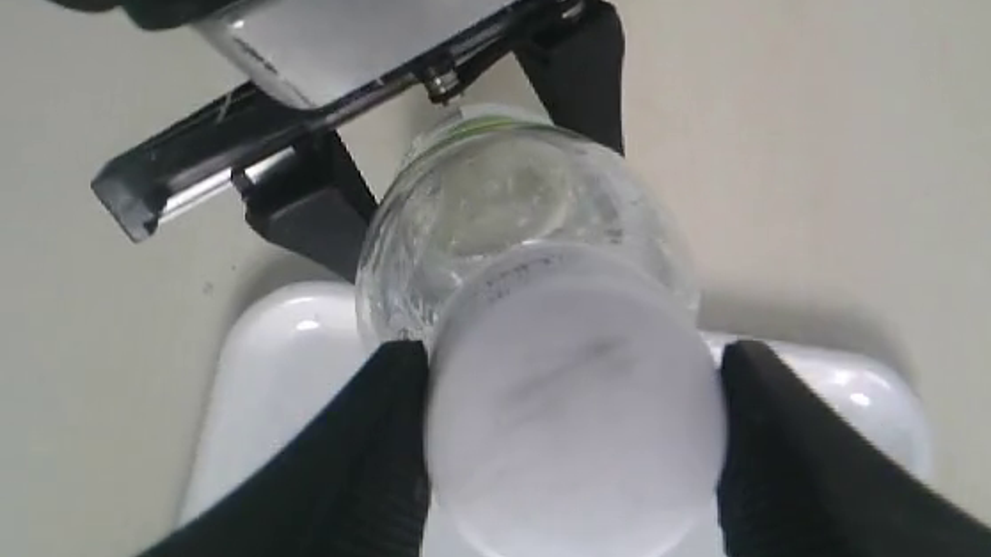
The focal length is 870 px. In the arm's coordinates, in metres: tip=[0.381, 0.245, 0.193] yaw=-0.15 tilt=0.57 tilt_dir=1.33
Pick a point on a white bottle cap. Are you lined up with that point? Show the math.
White bottle cap: pixel (572, 431)
Where the gripper would land: (523, 372)
Gap right in the image ≈ -0.003 m
Gap up in the image ≈ 0.000 m
Image right, in the arm's axes = (cos(yaw), sin(yaw)) = (cos(-0.15), sin(-0.15)) = (0.989, -0.149)
Image up, in the arm's axes = (-sin(yaw), cos(yaw)) = (0.149, 0.989)
Move = gap right × image right + gap up × image up = -0.003 × (0.989, -0.149) + 0.000 × (0.149, 0.989) = (-0.003, 0.000) m
Goal = tip + move = (0.381, 0.245) + (-0.003, 0.000) = (0.378, 0.245) m
Distance to move = √((-0.003)² + 0.000²) = 0.003 m
Lined up (within 0.02 m)? 0.003 < 0.02, so yes
